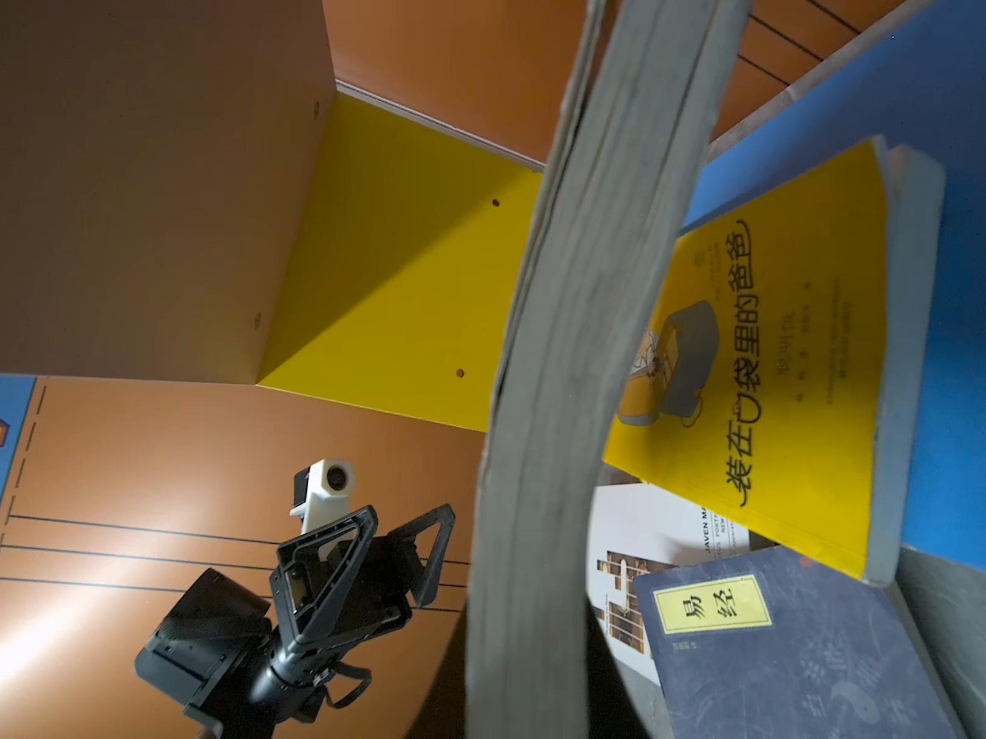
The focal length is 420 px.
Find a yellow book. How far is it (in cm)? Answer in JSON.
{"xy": [768, 409], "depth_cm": 18.0}
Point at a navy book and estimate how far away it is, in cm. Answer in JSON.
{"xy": [788, 650], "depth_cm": 27.4}
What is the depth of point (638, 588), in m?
0.368
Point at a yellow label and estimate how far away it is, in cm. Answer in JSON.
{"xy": [722, 604], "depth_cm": 31.6}
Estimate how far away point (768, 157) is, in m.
0.235
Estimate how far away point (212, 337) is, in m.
0.189
